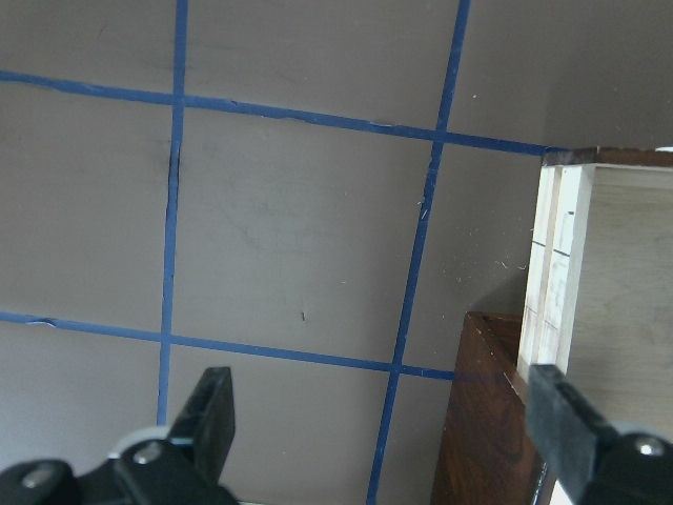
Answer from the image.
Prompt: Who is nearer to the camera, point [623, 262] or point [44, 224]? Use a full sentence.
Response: Between point [623, 262] and point [44, 224], the one that comes first in depth is point [623, 262].

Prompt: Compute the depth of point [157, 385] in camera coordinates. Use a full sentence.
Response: The distance between the lens and point [157, 385] is 51.5cm.

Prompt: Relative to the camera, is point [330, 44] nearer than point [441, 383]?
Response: Yes.

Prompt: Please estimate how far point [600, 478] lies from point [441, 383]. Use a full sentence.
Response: Measured point to point, point [600, 478] and point [441, 383] are 43.9cm apart.

